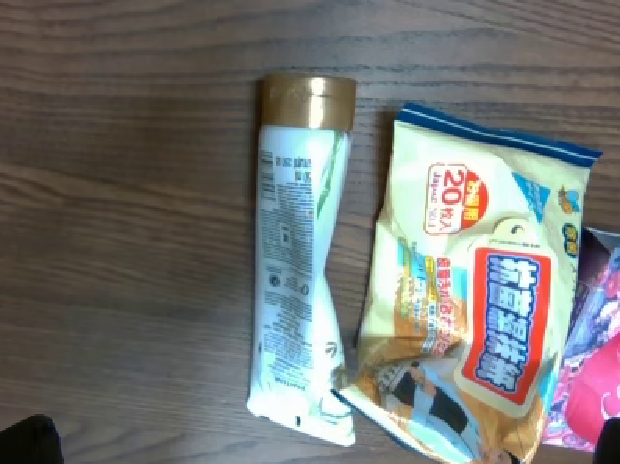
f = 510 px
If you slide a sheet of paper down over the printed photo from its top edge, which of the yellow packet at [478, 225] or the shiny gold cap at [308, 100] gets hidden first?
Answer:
The shiny gold cap
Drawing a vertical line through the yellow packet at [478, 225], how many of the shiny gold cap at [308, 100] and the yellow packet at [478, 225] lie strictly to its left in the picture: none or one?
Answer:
One
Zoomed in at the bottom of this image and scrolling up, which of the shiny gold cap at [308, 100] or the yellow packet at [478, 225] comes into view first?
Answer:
The yellow packet
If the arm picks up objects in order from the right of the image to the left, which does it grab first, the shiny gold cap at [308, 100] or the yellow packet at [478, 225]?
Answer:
The yellow packet
